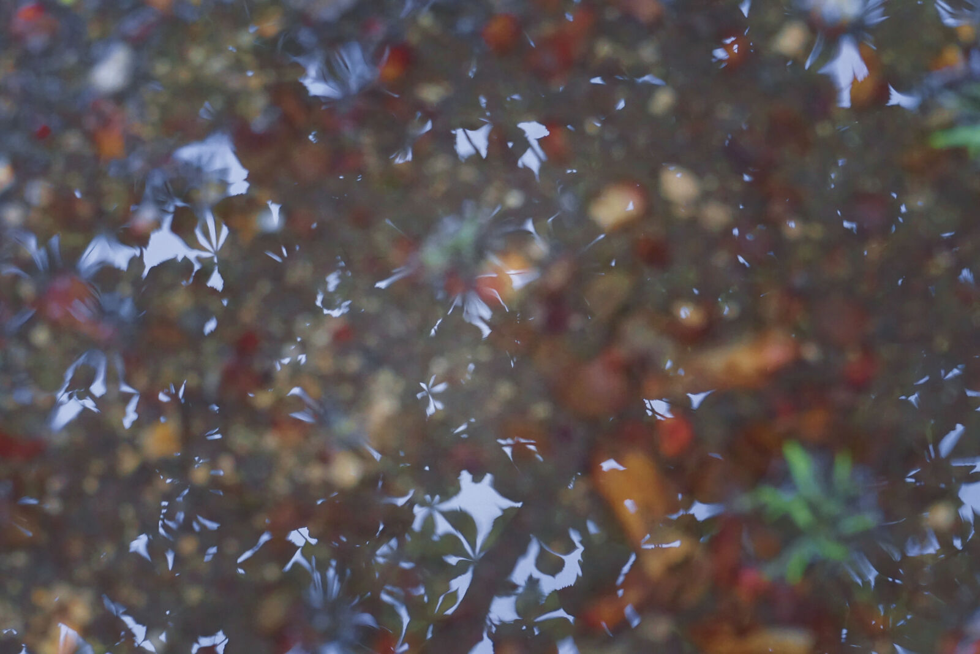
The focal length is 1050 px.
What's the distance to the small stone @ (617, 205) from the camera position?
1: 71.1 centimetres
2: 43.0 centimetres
2

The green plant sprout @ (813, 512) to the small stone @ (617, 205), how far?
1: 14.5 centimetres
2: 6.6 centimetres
1

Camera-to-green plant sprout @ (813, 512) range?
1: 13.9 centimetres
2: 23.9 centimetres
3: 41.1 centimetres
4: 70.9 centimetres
3

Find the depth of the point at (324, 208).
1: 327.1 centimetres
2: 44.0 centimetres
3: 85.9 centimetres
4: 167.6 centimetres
2

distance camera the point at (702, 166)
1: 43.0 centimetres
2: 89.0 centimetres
1

